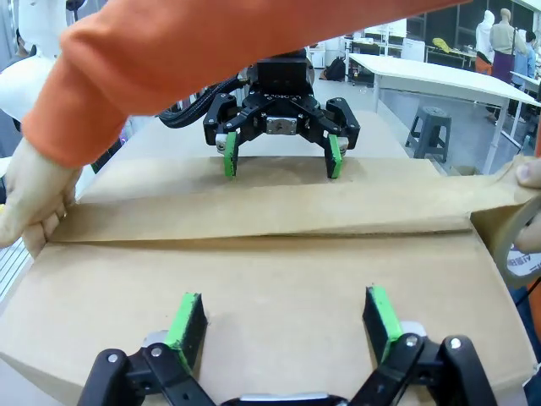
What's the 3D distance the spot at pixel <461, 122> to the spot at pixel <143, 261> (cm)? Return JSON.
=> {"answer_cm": 384.9}
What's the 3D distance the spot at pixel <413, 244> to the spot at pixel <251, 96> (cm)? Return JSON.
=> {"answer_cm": 22.6}
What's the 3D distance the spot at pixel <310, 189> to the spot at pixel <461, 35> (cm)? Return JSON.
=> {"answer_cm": 644.4}
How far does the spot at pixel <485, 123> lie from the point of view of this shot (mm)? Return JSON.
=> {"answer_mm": 3070}
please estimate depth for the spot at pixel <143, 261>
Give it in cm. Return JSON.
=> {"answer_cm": 17.6}
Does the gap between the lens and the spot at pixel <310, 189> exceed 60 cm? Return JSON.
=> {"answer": false}
